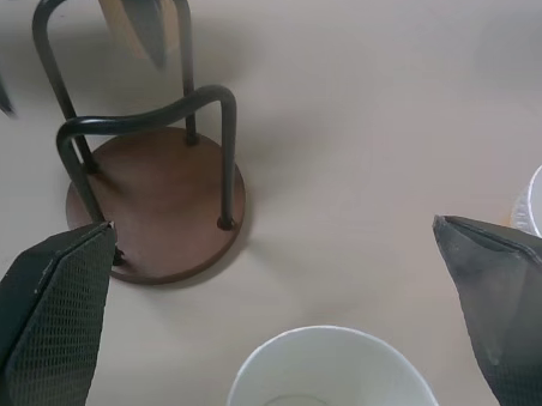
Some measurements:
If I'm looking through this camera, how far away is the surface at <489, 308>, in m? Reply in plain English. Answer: Looks like 0.084 metres.
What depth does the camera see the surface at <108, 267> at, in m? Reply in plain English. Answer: Roughly 0.094 metres.
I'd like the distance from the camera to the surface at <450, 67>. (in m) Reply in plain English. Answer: It's roughly 0.378 metres from the lens.
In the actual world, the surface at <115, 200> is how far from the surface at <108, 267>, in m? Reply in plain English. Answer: The distance is about 0.189 metres.
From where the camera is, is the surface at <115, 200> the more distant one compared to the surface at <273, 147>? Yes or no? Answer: No.
